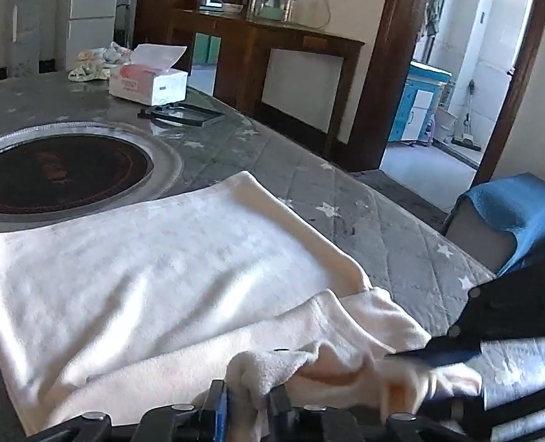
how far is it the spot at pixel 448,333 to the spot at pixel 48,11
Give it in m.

4.48 m

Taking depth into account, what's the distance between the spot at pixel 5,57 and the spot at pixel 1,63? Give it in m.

0.08 m

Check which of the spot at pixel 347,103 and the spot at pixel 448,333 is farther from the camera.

the spot at pixel 347,103

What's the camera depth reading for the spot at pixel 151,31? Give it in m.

3.89 m

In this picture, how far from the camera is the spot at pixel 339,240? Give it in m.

0.40 m

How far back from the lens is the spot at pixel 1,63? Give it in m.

3.27 m

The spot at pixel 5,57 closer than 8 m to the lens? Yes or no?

yes

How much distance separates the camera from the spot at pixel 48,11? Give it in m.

3.29 m

